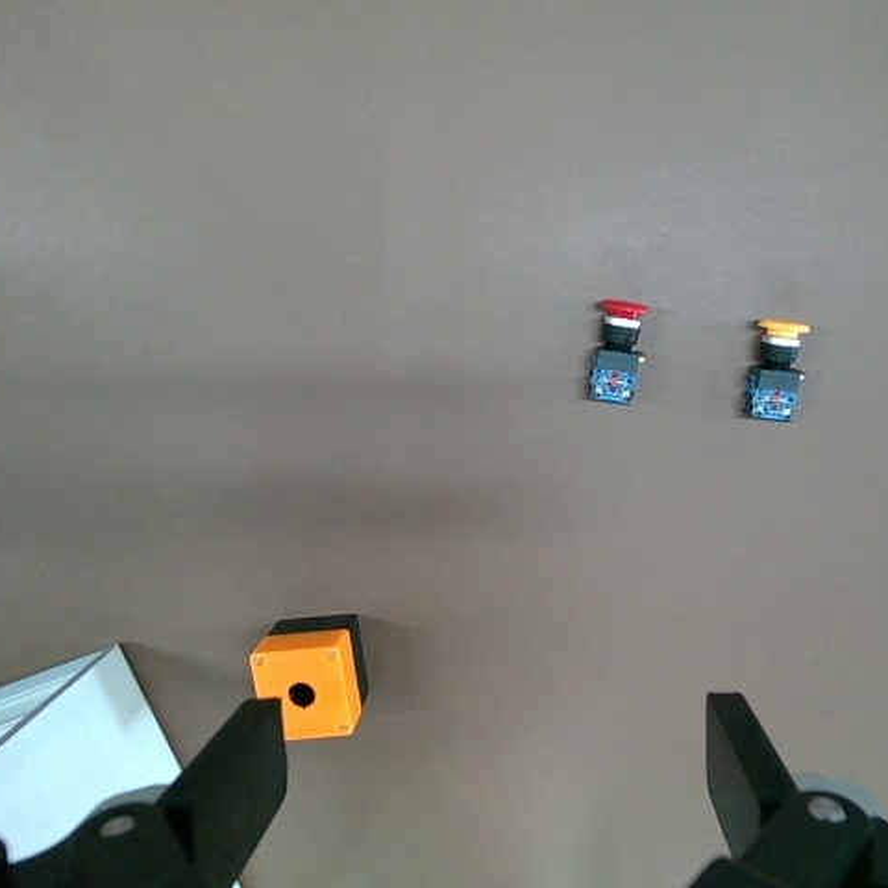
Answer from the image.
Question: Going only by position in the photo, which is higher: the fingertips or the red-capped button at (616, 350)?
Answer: the red-capped button at (616, 350)

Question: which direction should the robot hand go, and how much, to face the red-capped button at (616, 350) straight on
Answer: right 0.072 m, up 0.088 m

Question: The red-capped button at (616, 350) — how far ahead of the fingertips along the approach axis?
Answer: 0.400 m

